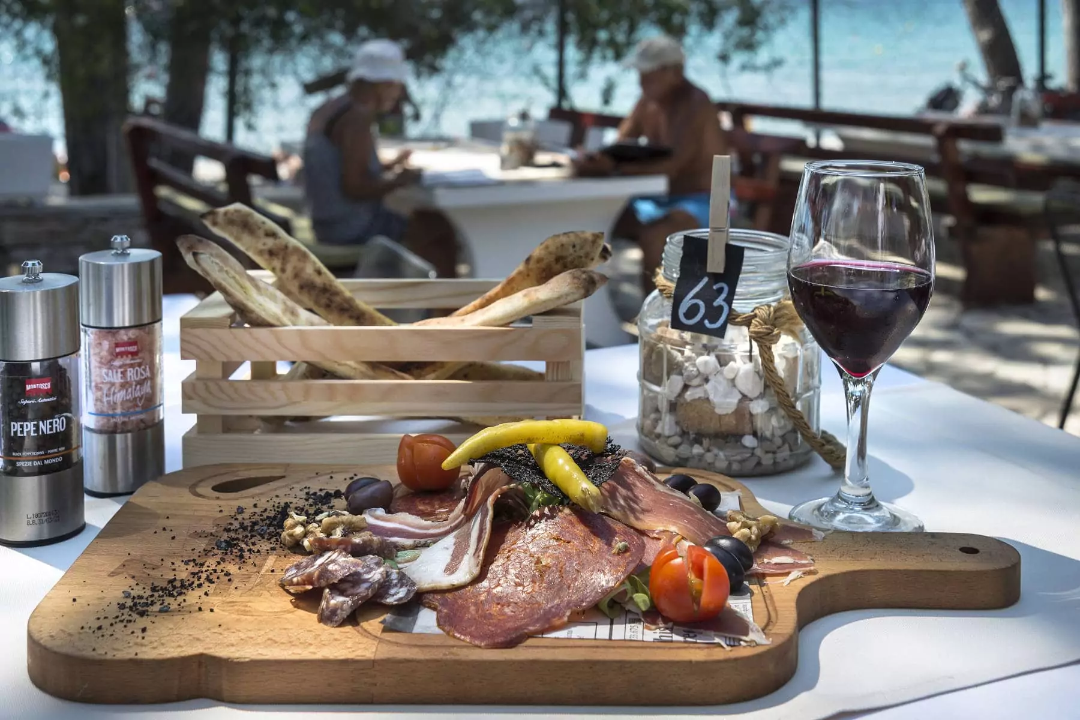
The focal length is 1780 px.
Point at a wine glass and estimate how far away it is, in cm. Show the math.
Pixel: (858, 302)
Endpoints: (855, 529), (862, 163)
Size in the image = sqrt((862 - 855)**2 + (529 - 163)**2) = 366 px
Real size ~ 19.2 cm
Distance = focal length * real size / size in the image = 1780 * 19.2 / 366 = 93.4 cm
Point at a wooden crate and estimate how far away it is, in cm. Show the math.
Pixel: (381, 399)
Endpoints: (183, 396), (582, 354)
Size in the image = sqrt((582 - 183)**2 + (396 - 354)**2) = 401 px
Real size ~ 24.6 cm
Distance = focal length * real size / size in the image = 1780 * 24.6 / 401 = 109.2 cm
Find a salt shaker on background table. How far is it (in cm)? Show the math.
Pixel: (122, 367)
Endpoints: (120, 236), (122, 492)
Size in the image = sqrt((122 - 120)**2 + (492 - 236)**2) = 256 px
Real size ~ 14.8 cm
Distance = focal length * real size / size in the image = 1780 * 14.8 / 256 = 102.9 cm
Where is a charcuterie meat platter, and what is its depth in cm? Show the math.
Pixel: (474, 639)
Endpoints: (36, 609), (1019, 586)
Size in the image = sqrt((1019 - 36)**2 + (609 - 586)**2) = 983 px
Real size ~ 47.9 cm
Distance = focal length * real size / size in the image = 1780 * 47.9 / 983 = 86.7 cm
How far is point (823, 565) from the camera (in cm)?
91.6
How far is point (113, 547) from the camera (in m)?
0.941
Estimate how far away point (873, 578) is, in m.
0.915
